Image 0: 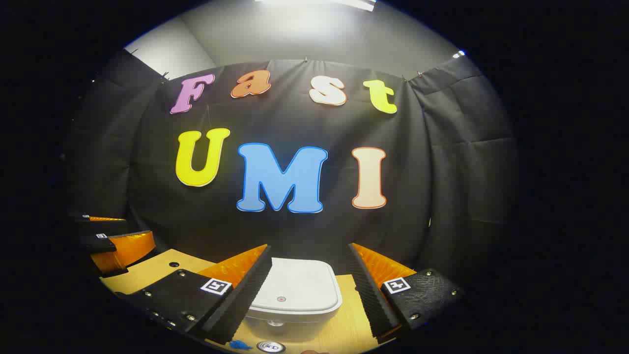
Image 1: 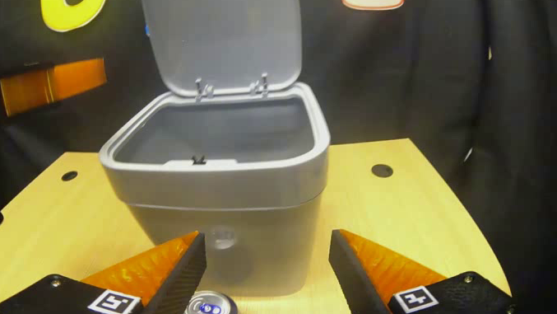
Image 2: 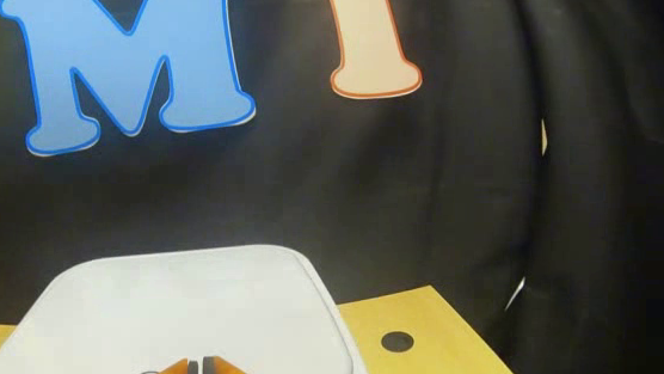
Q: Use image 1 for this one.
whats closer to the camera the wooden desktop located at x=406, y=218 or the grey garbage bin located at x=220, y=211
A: The grey garbage bin.
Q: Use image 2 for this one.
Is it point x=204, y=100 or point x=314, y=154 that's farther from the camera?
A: Point x=314, y=154.
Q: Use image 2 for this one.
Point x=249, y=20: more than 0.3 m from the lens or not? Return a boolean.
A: True
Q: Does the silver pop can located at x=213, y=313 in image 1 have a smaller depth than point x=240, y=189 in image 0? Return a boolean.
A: True
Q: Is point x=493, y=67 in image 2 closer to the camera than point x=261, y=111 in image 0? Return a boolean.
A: False
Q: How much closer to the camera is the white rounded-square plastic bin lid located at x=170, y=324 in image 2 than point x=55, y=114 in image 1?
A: 0.396 m.
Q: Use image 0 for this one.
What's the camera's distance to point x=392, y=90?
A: 0.727 m.
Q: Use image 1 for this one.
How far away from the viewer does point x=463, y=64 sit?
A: 0.588 m.
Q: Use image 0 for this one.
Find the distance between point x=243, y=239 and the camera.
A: 0.568 m.
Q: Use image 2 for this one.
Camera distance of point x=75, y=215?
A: 0.461 m.
